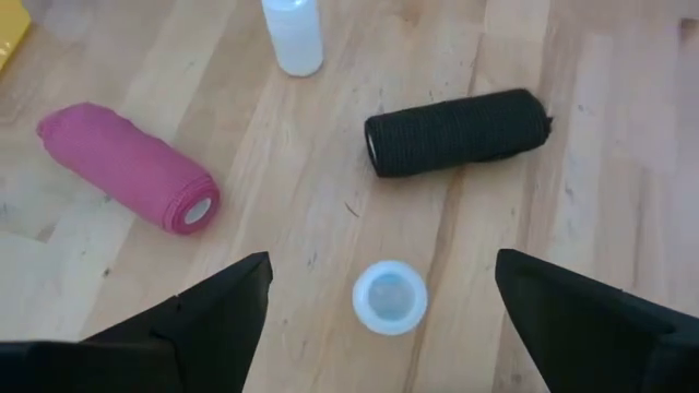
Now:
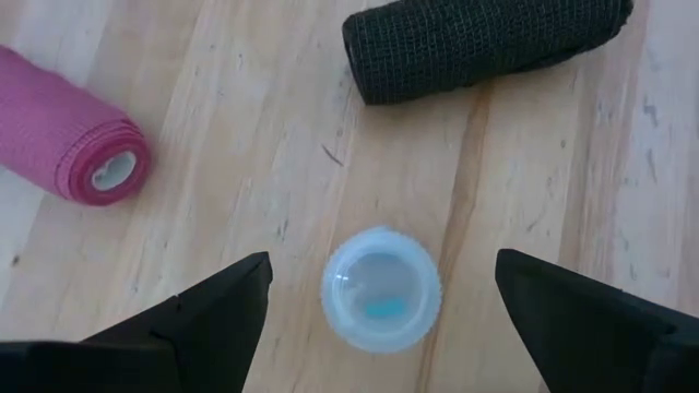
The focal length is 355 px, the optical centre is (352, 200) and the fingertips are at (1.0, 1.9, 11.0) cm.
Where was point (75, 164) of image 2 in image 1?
[180, 205]
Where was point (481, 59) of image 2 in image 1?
[456, 153]
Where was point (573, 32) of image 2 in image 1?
[515, 141]
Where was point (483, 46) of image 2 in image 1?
[457, 144]
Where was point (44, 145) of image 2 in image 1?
[159, 191]
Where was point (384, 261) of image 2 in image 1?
[391, 281]
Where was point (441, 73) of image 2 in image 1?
[430, 159]
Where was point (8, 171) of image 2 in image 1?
[118, 205]
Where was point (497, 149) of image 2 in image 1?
[467, 212]
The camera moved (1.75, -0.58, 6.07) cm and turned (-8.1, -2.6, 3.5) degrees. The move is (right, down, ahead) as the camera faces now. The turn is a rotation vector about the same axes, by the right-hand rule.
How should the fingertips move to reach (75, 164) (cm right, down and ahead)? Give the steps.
Match in image 1: (180, 205)
Lens distortion: small
With the camera's turn undone = (180, 205) rotated by (8.1, 2.6, -3.5) degrees = (198, 165)
Disparity in x = 198 - 75 = 123 px
Pixels from centre = 198 - 352 = -154 px
Depth = (focal length * move right - pixels from centre * move ahead) / disparity = (355 * 1.75 - (-154) * 6.07) / 123 = (621.25 - (-934.78)) / 123 = 1556.03 / 123 = 12.7 cm
Right of the camera = (x - centre x) * depth / focal length = (75 - 352) * 12.7 / 355 = -9.9 cm
Down from the camera = (y - centre y) * depth / focal length = (164 - 200) * 12.7 / 355 = -1.3 cm
From the fingertips = (right, down, depth) - fingertips = (-9.9, -1.3, 12.7) - (1.0, 1.9, 11.0) = (-10.9, -3.2, 1.7) cm
Would the fingertips close on that exact spot? no
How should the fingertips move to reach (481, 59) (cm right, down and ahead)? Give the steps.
Match in image 1: (456, 153)
Lens distortion: small
With the camera's turn undone = (456, 153) rotated by (8.1, 2.6, -3.5) degrees = (472, 92)
Disparity in y = 92 - 59 = 33 px
Pixels from centre = 92 - 200 = -108 px
Depth = (focal length * move down - pixels from centre * move ahead) / disparity = (355 * (-0.58) - (-108) * 6.07) / 33 = (-205.9 - (-655.56)) / 33 = 449.66 / 33 = 13.6 cm
Right of the camera = (x - centre x) * depth / focal length = (481 - 352) * 13.6 / 355 = 4.9 cm
Down from the camera = (y - centre y) * depth / focal length = (59 - 200) * 13.6 / 355 = -5.4 cm
From the fingertips = (right, down, depth) - fingertips = (4.9, -5.4, 13.6) - (1.0, 1.9, 11.0) = (3.9, -7.3, 2.6) cm
Would the fingertips close on that exact spot? no
